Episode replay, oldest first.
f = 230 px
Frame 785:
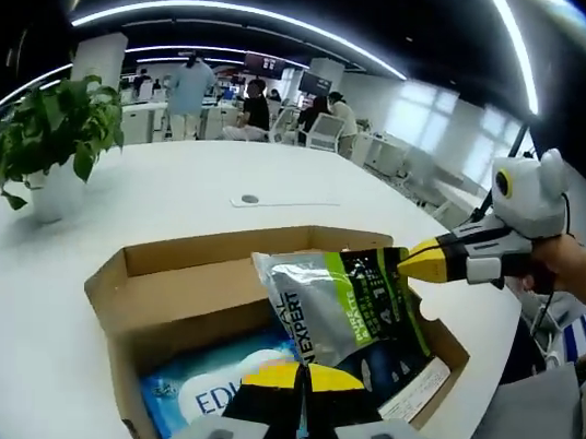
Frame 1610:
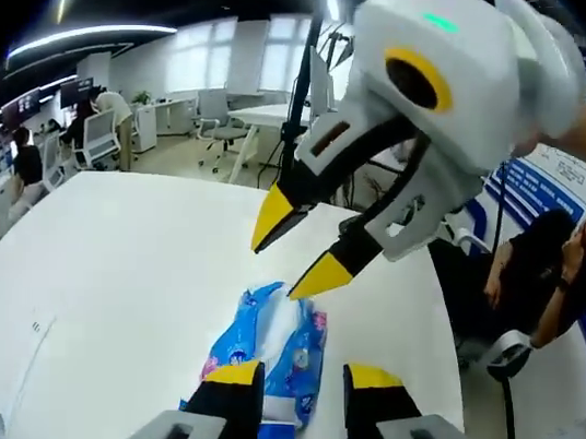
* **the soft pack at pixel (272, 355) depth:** 6.4 in.
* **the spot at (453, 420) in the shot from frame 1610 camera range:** 5.4 in.
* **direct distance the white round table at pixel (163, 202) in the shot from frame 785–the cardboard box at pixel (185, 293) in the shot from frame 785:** 12.1 in.
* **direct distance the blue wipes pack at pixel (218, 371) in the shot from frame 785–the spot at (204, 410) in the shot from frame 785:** 1.5 in.
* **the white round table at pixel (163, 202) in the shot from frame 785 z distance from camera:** 16.9 in.
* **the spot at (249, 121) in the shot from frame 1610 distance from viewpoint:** 68.8 in.
